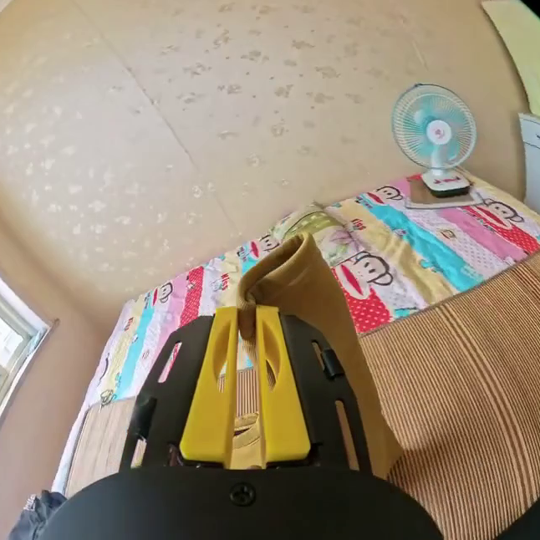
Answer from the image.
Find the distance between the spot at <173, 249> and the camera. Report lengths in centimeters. 125.7 cm.
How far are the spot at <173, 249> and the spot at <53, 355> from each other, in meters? 1.138 m.
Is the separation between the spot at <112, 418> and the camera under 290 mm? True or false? False.
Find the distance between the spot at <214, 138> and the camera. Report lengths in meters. 0.986 m.
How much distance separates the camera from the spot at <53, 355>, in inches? 42.4 in.
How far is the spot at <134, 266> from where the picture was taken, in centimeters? 129.2 cm.
